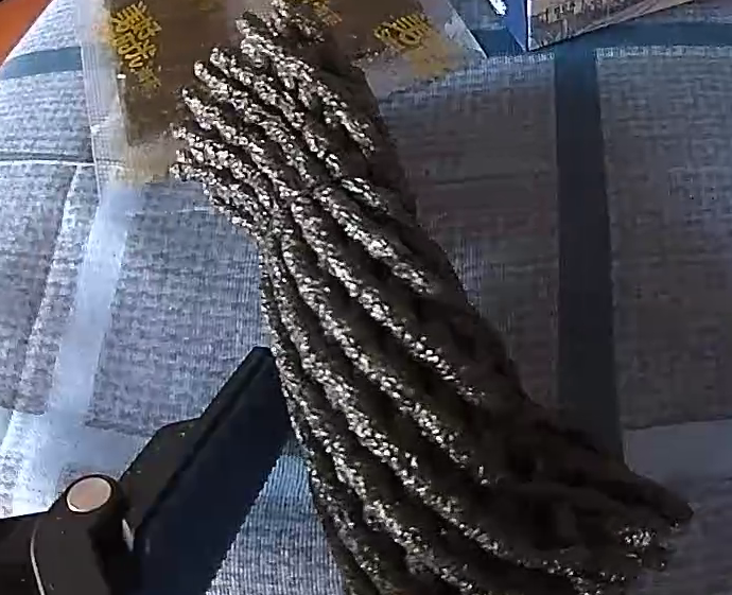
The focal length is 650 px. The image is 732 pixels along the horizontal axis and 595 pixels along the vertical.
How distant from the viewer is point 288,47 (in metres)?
0.107

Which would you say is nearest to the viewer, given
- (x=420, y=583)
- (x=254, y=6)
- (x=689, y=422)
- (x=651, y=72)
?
(x=420, y=583)

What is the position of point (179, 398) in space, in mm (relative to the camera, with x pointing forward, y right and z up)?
(126, -38, -21)

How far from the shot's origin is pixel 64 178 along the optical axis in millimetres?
150

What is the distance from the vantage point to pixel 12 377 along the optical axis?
13.1 centimetres

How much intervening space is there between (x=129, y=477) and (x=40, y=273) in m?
0.077

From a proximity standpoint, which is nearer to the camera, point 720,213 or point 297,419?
point 297,419

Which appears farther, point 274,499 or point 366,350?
point 274,499

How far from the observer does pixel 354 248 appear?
0.095m

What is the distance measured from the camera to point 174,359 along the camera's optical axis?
0.424ft

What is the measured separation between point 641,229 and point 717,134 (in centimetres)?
3.3

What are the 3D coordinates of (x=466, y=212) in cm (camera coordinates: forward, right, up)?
(13.3, 2.1, 1.7)

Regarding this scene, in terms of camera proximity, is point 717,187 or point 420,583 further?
point 717,187

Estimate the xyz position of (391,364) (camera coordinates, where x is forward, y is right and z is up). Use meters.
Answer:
(0.086, 0.003, -0.009)

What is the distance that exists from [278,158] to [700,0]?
12.4 cm

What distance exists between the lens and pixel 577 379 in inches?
4.49

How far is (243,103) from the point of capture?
0.363 feet

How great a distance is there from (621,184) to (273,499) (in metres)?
0.095

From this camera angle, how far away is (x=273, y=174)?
0.104m

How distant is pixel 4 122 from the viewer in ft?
0.547

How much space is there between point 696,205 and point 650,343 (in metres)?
0.033

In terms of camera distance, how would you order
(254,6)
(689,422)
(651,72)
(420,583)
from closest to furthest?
(420,583) < (689,422) < (651,72) < (254,6)

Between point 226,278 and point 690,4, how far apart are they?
13.6cm
